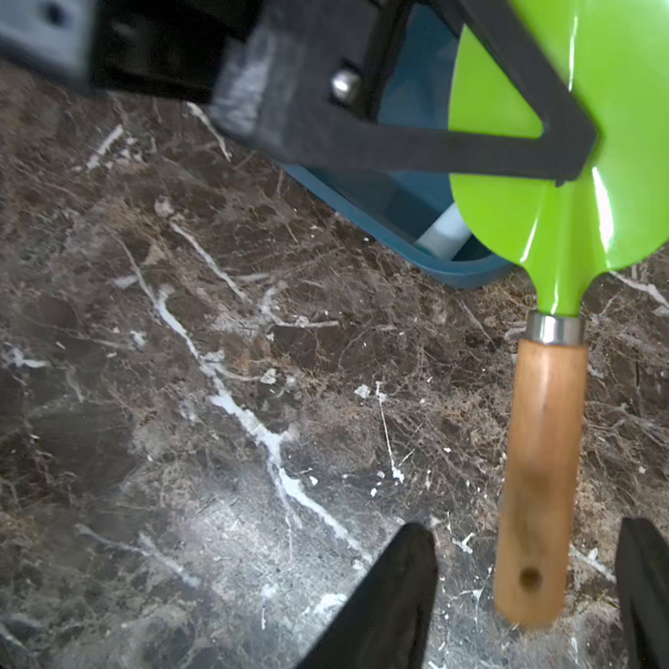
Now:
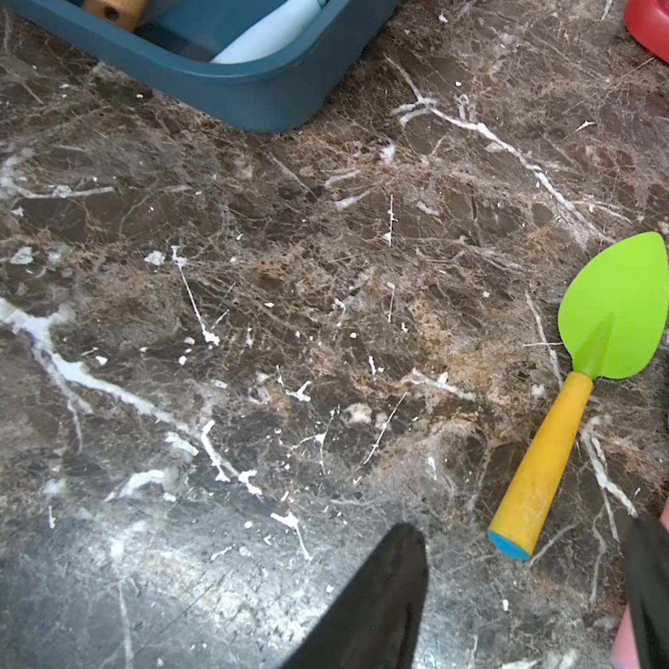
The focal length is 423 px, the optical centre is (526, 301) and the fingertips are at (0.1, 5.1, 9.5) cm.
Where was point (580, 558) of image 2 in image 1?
out of view
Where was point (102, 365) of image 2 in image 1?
[313, 485]
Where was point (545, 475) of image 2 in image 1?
out of view
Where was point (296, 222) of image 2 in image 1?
[477, 371]
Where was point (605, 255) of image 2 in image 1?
out of view
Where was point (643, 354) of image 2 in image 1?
out of view
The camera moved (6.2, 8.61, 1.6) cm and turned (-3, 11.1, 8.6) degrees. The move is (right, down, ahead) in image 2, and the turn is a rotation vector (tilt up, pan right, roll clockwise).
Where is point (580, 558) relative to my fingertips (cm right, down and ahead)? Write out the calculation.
Same point in image 1: out of view, so can't triangulate
Estimated depth ~ 25.4 cm
Right of the camera ~ 3.2 cm
Down from the camera ~ 14.4 cm
From the fingertips = (right, down, depth) - fingertips = (3.2, 14.4, 25.4) - (0.1, 5.1, 9.5) = (3.1, 9.3, 15.9) cm
Would closing now pinch that exact spot? no
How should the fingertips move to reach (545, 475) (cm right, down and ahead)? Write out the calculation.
Same point in image 1: out of view, so can't triangulate
Estimated depth ~ 23.1 cm
Right of the camera ~ 1.1 cm
Down from the camera ~ 8.8 cm
From the fingertips = (right, down, depth) - fingertips = (1.1, 8.8, 23.1) - (0.1, 5.1, 9.5) = (1.0, 3.7, 13.6) cm
Would closing now pinch that exact spot? no
